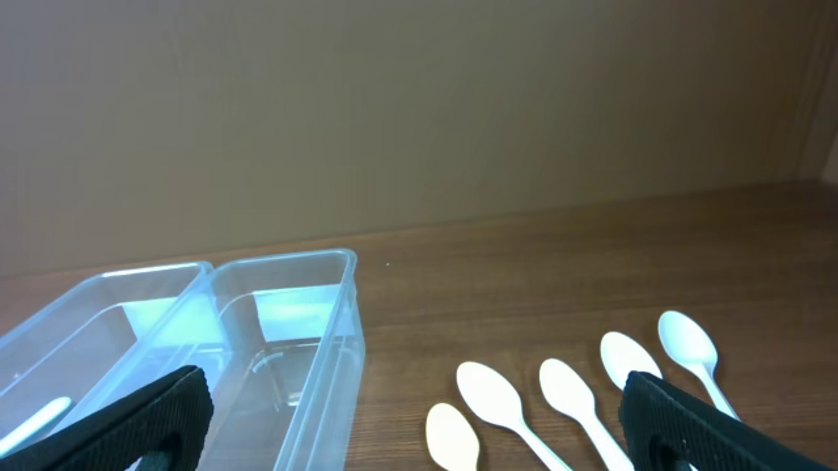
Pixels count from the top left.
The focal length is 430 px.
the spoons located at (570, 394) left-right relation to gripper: right
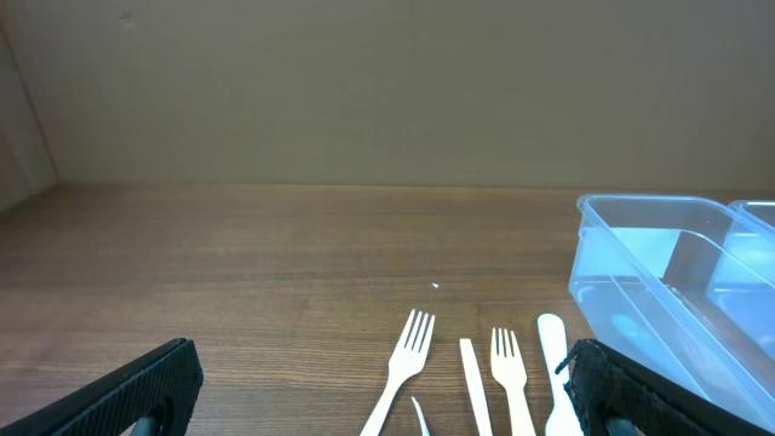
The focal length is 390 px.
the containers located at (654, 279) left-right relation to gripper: right
